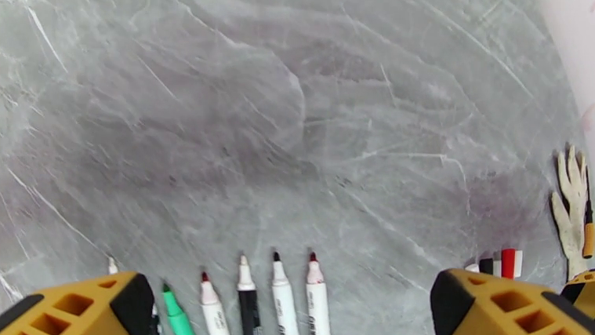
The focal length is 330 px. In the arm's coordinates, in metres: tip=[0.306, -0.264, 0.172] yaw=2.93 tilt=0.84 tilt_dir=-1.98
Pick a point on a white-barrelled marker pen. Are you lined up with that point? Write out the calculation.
White-barrelled marker pen: at (211, 305)
Where the gripper would land, going straight down: (251, 262)
Offset right in the picture ≈ -0.031 m
Offset up in the picture ≈ -0.034 m
Picture right, in the arm's axes = (cos(yaw), sin(yaw)) = (cos(2.93), sin(2.93)) = (-0.978, 0.210)
Picture up, in the arm's axes = (-sin(yaw), cos(yaw)) = (-0.210, -0.978)
Move = offset right * picture right + offset up * picture up = -0.031 * (-0.978, 0.210) + (-0.034) * (-0.210, -0.978) = (0.037, 0.027) m
New position = tip + move = (0.306, -0.264) + (0.037, 0.027) = (0.343, -0.237) m
Distance to move = sqrt(0.037^2 + 0.027^2) = 0.046 m
Lined up (within 0.02 m)? 0.046 >= 0.02, so no
